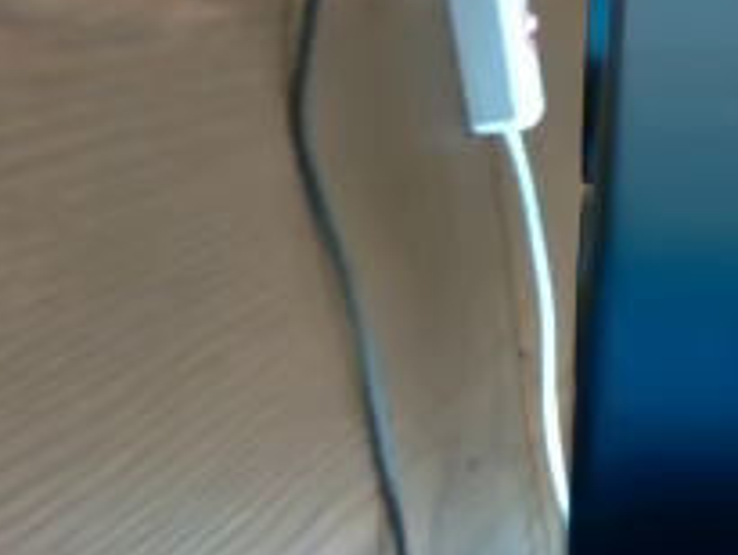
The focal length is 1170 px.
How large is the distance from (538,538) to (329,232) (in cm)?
25.2

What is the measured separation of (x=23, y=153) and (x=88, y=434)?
0.204ft

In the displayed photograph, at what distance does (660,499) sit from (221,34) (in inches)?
12.33

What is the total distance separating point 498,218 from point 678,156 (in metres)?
0.514

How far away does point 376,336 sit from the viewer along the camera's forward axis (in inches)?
16.84

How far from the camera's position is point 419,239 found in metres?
0.476

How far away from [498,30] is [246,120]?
20.8cm

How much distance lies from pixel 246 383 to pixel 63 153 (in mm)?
90

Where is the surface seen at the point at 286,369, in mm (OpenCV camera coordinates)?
(-23, 27, 364)

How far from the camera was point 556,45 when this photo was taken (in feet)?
2.420

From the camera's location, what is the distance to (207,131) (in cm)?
33.7

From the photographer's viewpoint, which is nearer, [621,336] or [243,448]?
[621,336]

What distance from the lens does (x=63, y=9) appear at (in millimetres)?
285

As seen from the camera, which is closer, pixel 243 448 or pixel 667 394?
pixel 667 394

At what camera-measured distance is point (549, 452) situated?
0.582m

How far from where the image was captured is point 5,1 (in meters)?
0.268

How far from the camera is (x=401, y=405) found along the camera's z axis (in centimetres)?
44.2

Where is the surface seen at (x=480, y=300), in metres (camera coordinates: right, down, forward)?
(0.052, 0.011, 0.541)

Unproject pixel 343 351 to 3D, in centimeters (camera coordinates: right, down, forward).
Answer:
(-0.7, 2.5, 40.3)

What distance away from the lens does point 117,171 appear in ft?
0.975
